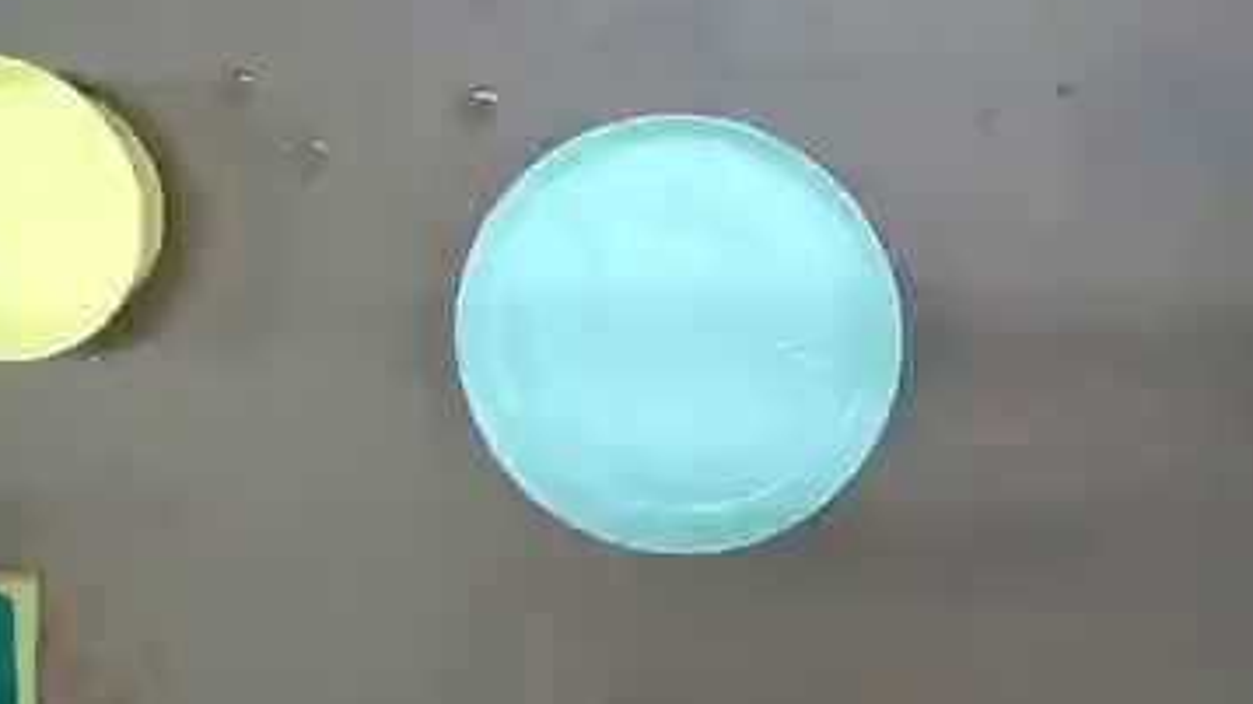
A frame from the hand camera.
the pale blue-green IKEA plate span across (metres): 0.185
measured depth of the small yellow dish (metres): 0.560
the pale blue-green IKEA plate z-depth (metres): 0.573
